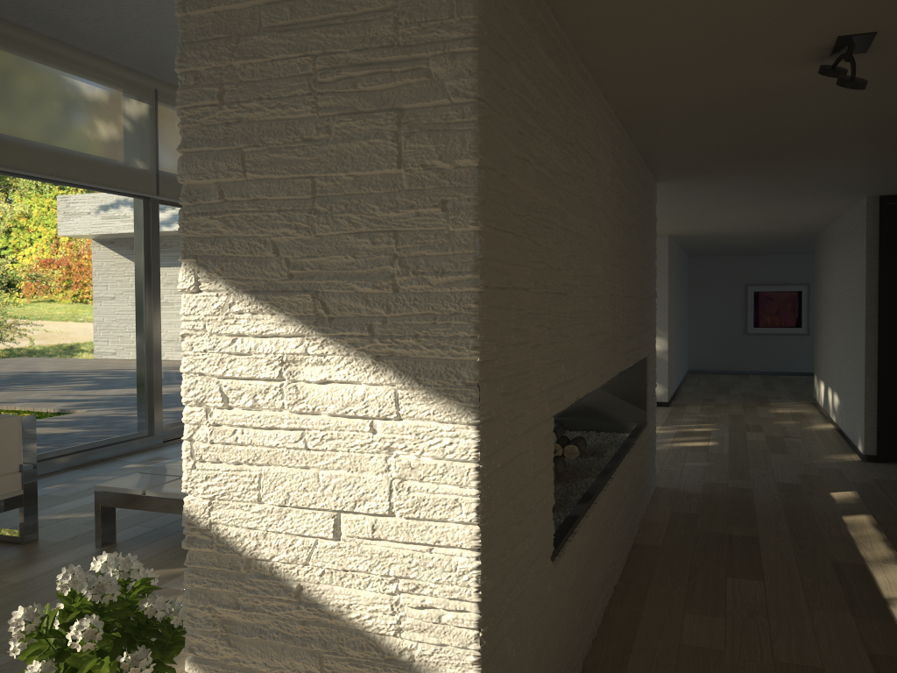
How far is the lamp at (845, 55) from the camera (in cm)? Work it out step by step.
Endpoints: (862, 33), (852, 89)
True size ≈ 17.3 cm
Size in pixels = sqrt((862 - 852)^2 + (89 - 33)^2) = 57 px
Focal length ≈ 780 px
Depth = focal length * true size / size in pixels = 780 * 17.3 / 57 = 236.7 cm
